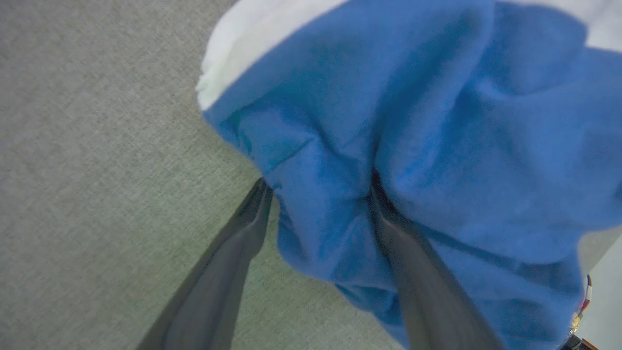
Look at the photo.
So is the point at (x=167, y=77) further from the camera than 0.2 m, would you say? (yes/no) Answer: No
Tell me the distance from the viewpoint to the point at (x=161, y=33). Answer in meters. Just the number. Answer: 0.091
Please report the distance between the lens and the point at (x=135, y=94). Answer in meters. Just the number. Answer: 0.092
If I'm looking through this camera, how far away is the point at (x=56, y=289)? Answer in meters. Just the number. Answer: 0.098
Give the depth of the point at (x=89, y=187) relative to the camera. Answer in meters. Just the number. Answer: 0.094
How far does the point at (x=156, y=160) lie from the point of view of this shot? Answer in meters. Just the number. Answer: 0.096
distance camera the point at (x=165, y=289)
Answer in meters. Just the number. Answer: 0.103
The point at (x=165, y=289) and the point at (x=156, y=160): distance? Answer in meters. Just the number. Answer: 0.058
